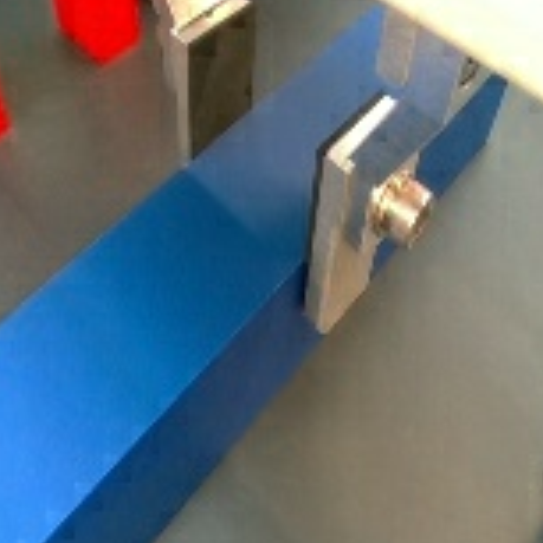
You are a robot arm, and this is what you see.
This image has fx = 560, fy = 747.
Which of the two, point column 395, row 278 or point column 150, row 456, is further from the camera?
Point column 395, row 278.
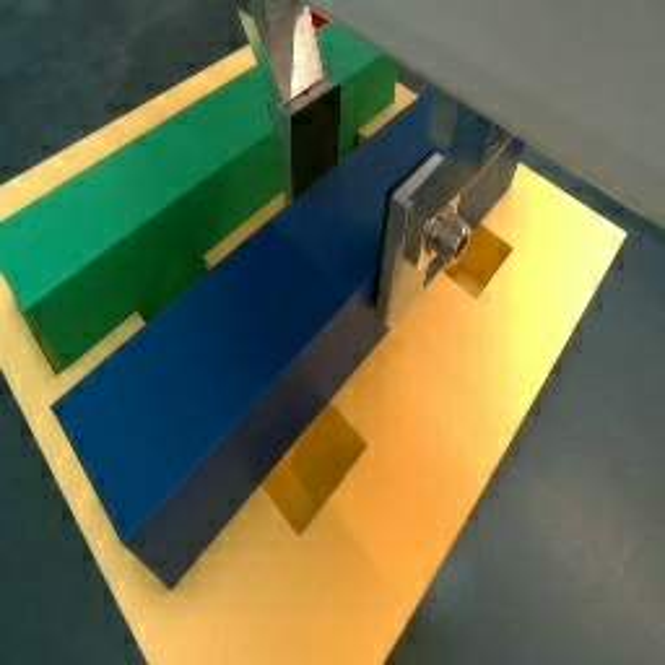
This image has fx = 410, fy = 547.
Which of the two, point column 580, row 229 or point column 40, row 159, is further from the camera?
Point column 40, row 159.
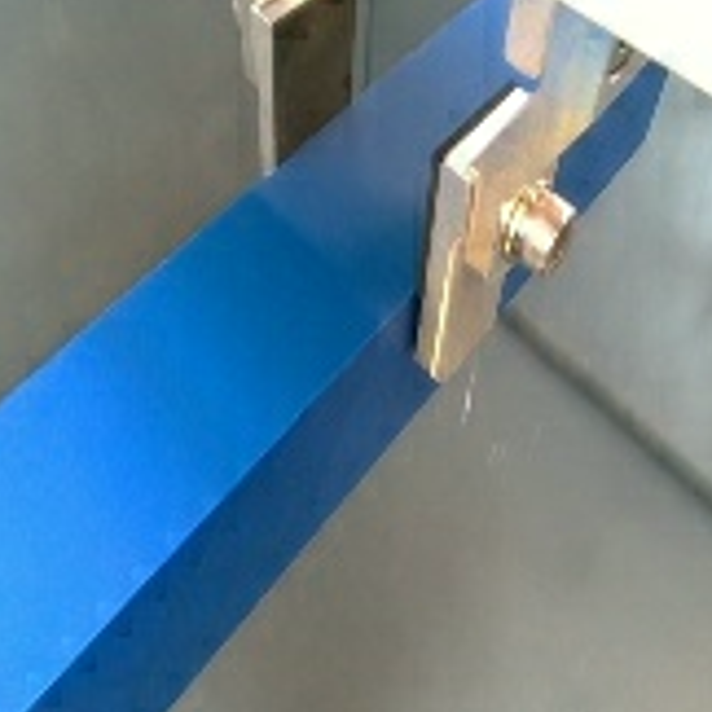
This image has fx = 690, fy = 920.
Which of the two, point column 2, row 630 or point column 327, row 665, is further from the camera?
Point column 327, row 665.
